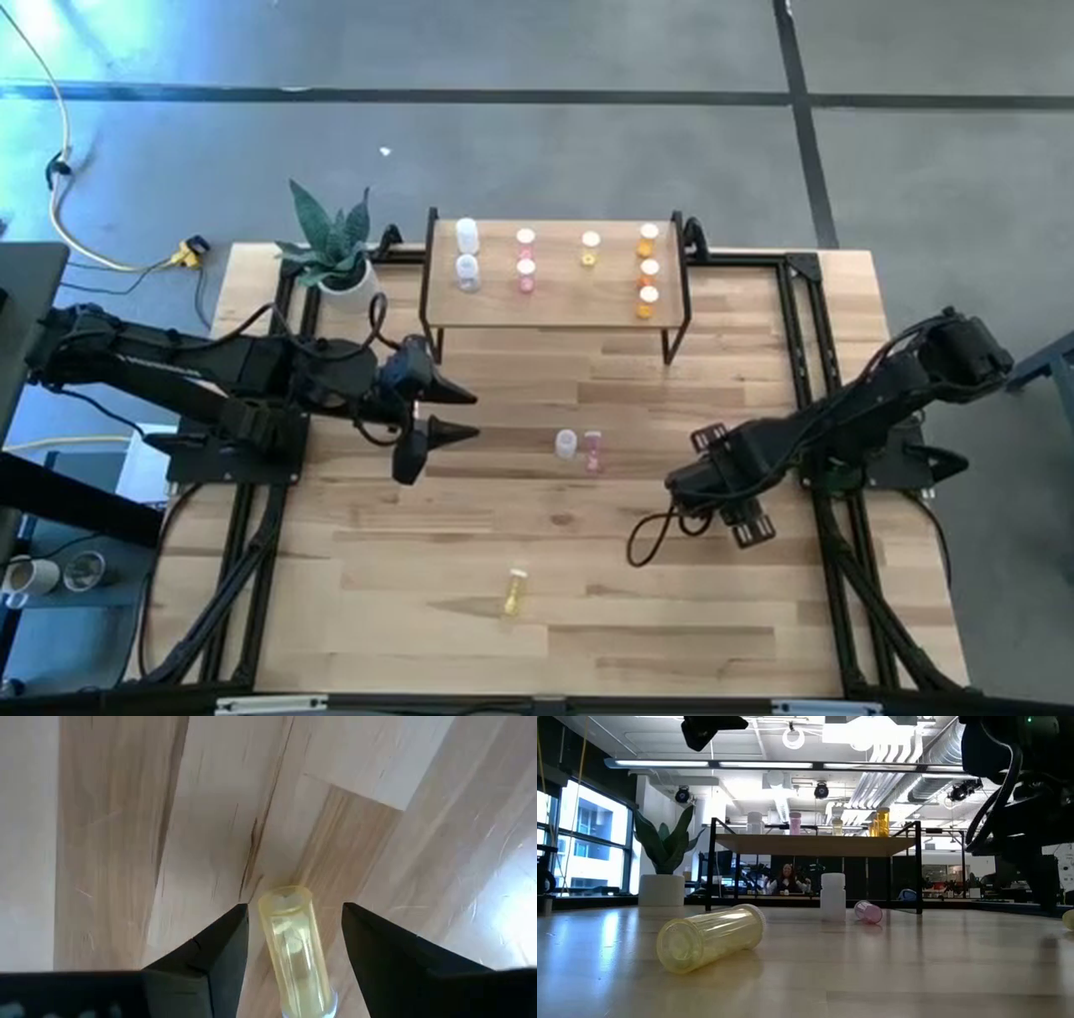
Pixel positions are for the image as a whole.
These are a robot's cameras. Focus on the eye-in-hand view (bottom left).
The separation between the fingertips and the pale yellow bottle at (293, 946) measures 2.3 cm.
